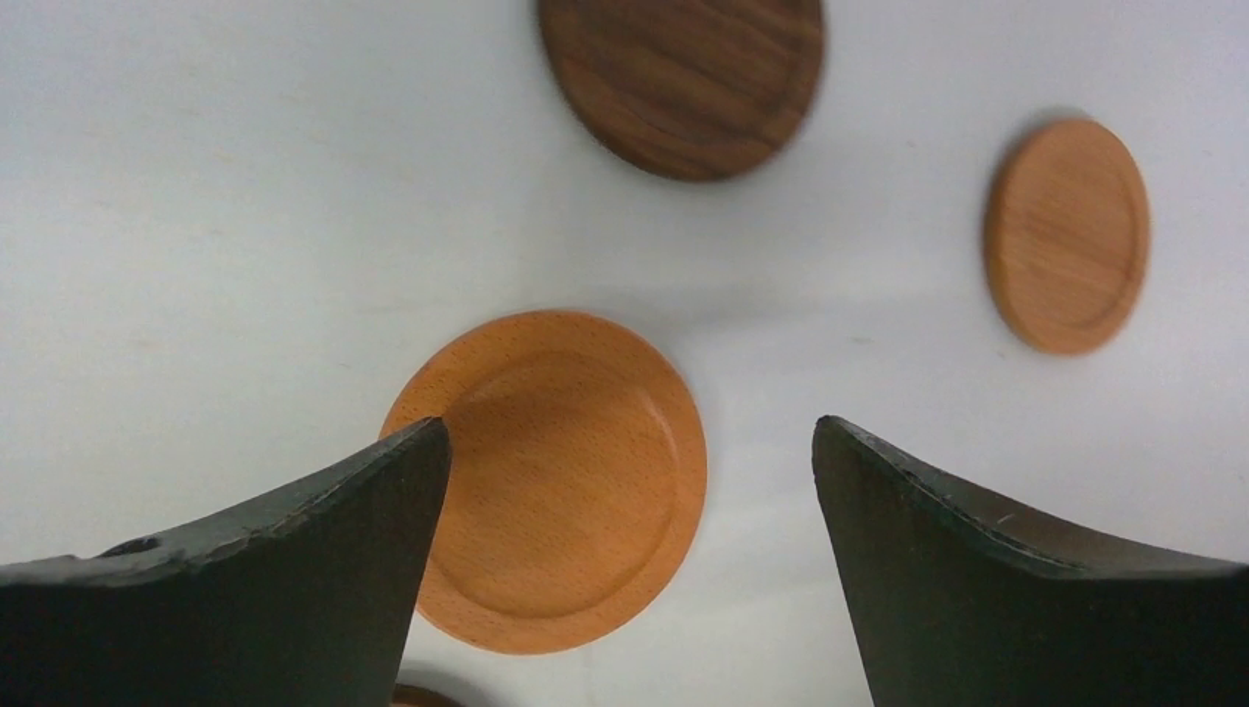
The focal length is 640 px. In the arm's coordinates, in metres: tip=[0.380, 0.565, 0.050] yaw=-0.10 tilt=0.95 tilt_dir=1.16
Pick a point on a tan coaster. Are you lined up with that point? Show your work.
Tan coaster: pixel (553, 479)
Going straight down, the gripper lands at: (598, 420)
Gap right in the image ≈ -0.012 m
Gap up in the image ≈ -0.015 m
Image right, in the arm's axes = (cos(yaw), sin(yaw)) = (cos(-0.10), sin(-0.10)) = (0.995, -0.100)
Image up, in the arm's axes = (-sin(yaw), cos(yaw)) = (0.100, 0.995)
Move = gap right × image right + gap up × image up = -0.012 × (0.995, -0.100) + (-0.015) × (0.100, 0.995) = (-0.013, -0.014) m
Target = tip + move = (0.380, 0.565) + (-0.013, -0.014) = (0.367, 0.551) m
Distance to move = √((-0.013)² + (-0.014)²) = 0.019 m
Lined up (within 0.02 m)? 0.019 < 0.02, so yes
